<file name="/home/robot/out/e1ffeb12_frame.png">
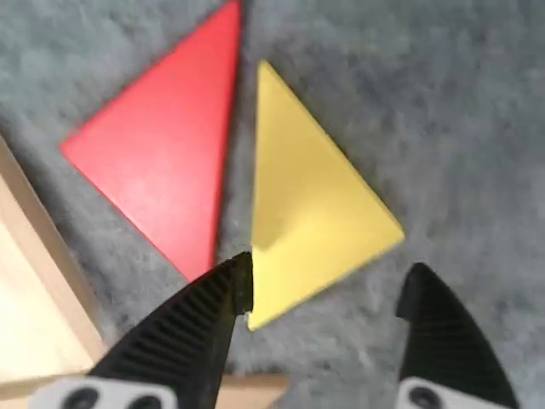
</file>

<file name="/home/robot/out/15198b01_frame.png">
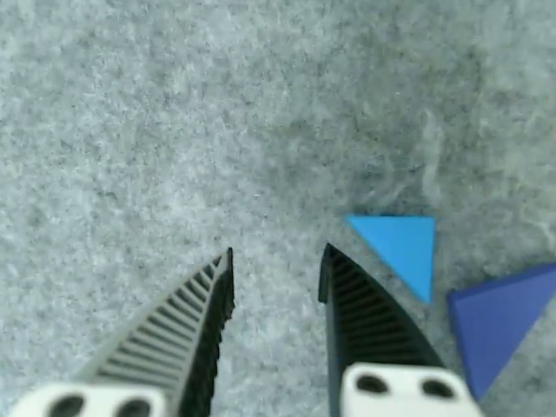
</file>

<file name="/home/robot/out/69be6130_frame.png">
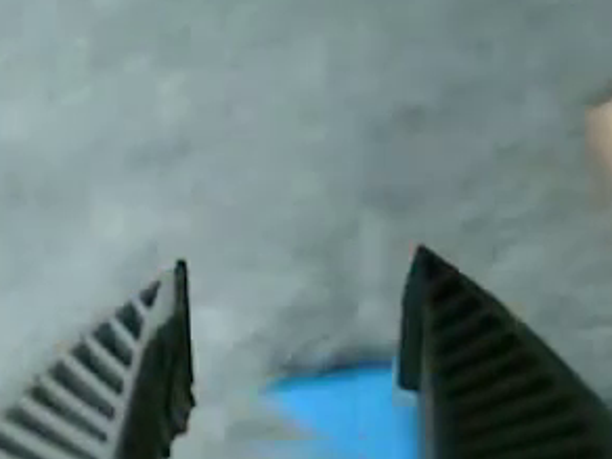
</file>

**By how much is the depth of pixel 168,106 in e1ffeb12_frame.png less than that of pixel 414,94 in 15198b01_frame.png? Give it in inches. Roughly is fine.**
1 inch

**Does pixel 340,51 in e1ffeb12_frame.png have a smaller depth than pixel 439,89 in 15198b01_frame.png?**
Yes

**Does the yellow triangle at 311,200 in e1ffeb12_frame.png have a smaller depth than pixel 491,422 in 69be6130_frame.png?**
No

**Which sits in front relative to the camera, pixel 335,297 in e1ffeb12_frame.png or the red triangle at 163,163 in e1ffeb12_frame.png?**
The red triangle at 163,163 in e1ffeb12_frame.png

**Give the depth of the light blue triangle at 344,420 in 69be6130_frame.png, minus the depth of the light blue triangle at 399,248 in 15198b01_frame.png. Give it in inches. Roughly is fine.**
3 inches

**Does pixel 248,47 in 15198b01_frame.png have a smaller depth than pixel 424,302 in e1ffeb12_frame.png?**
No

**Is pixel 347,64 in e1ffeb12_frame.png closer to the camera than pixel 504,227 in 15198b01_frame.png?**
Yes

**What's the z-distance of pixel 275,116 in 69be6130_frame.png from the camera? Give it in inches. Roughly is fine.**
Around 8 inches

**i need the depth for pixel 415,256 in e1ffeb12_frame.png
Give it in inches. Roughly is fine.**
Around 6 inches

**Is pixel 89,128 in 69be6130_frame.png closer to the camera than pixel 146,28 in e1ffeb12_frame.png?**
No

